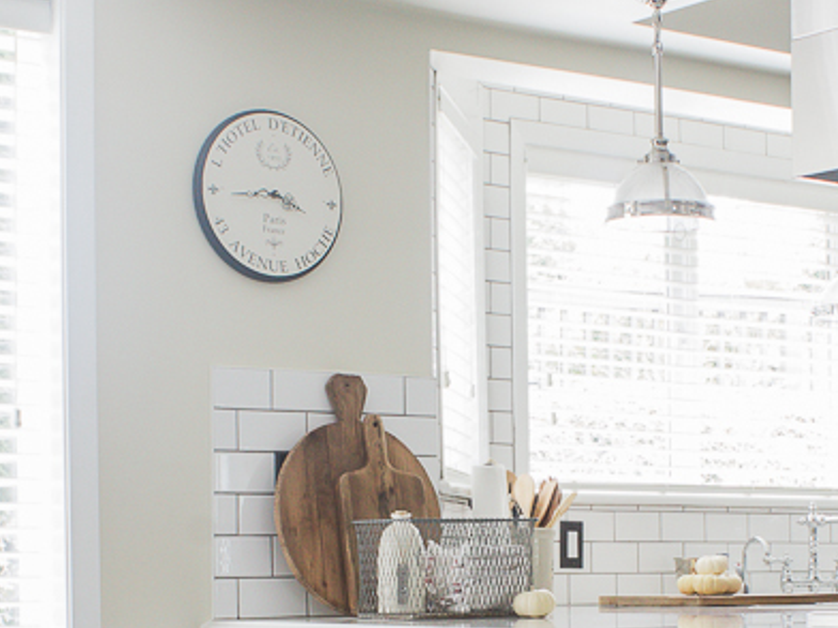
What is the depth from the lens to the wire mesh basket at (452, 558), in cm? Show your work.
Opposite edges: (356, 563), (532, 567)
Actual span across the view ≈ 36.1 cm
Span in pixels = sqrt((532 - 356)^2 + (567 - 563)^2) = 176 px
Focal length ≈ 1910 px
Distance from the camera = focal length * actual span / span in pixels = 1910 * 36.1 / 176 = 391.8 cm
